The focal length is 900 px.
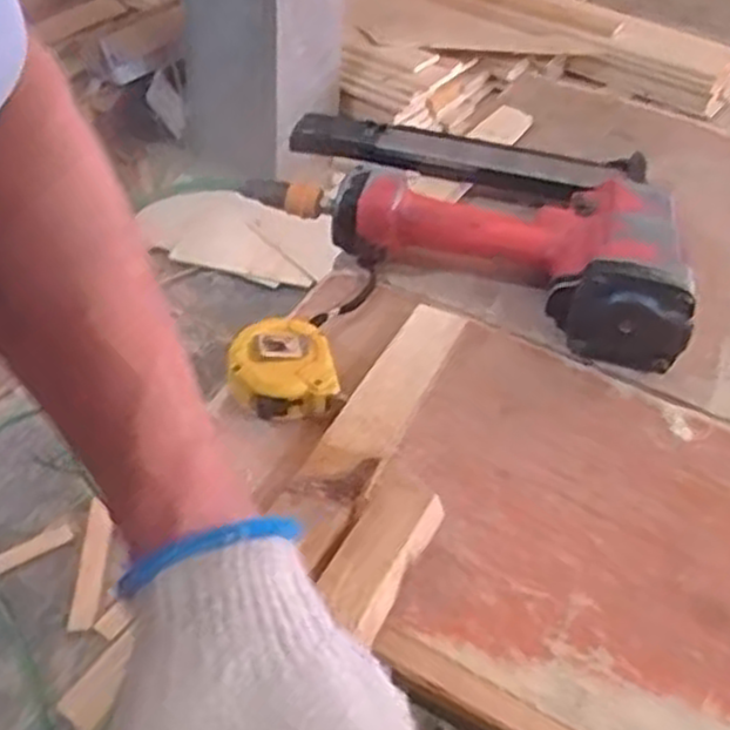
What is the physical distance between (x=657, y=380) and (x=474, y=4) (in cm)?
196.7

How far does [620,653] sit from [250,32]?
179.8cm

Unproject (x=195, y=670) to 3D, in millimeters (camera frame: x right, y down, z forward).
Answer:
(-49, 88, 272)

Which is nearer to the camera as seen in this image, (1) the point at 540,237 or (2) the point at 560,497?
(2) the point at 560,497

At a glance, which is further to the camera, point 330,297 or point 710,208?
point 710,208

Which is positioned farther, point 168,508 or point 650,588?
point 650,588

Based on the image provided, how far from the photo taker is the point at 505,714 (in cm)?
45.0

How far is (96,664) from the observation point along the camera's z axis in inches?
52.38

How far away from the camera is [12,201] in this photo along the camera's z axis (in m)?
0.35

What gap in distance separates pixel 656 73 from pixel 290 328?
79.07 inches

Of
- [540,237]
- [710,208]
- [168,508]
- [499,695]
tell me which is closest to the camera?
[168,508]

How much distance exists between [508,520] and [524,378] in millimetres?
121

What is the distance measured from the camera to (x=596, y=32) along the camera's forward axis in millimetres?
2242

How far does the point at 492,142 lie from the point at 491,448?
1.030 feet

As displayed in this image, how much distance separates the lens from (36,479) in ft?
4.99

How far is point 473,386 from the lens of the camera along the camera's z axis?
60.9 centimetres

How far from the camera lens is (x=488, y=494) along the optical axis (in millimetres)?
546

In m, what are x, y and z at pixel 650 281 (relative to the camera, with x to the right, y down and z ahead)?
(0.186, -0.055, 0.581)

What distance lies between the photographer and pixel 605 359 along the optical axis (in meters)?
0.62

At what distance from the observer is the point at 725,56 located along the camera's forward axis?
7.470 feet

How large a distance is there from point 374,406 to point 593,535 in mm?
151

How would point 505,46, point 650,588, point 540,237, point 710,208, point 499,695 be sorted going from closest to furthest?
1. point 499,695
2. point 650,588
3. point 540,237
4. point 710,208
5. point 505,46

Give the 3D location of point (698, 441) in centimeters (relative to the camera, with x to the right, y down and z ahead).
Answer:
(21.7, 4.9, 58.5)
